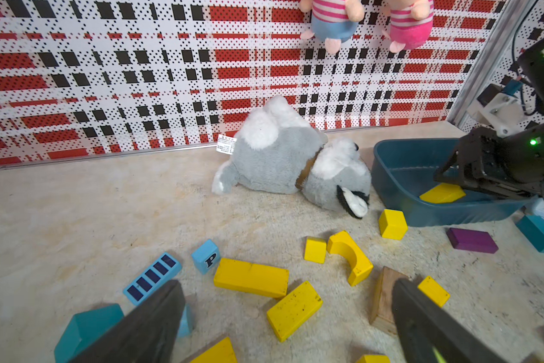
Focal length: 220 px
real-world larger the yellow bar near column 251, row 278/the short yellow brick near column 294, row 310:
yellow bar
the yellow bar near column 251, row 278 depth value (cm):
27
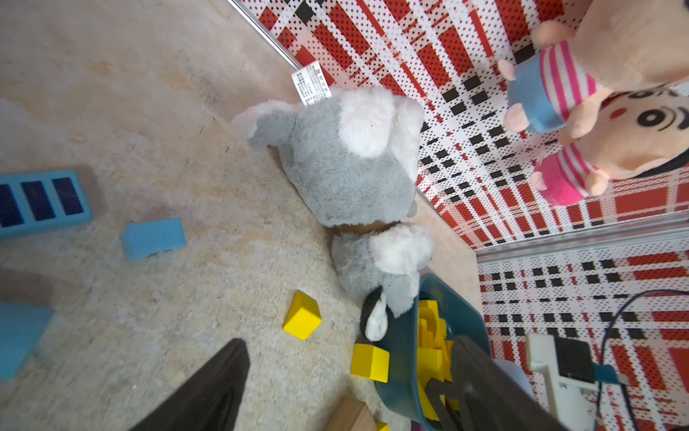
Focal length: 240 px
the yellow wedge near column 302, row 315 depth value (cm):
23
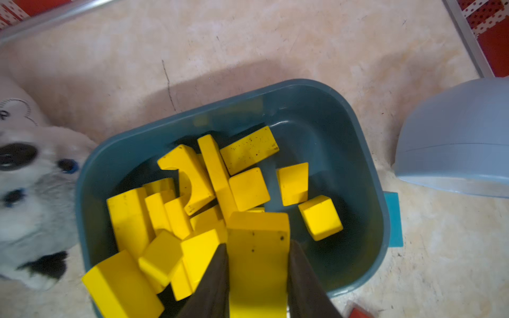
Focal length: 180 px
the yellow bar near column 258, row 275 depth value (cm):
8
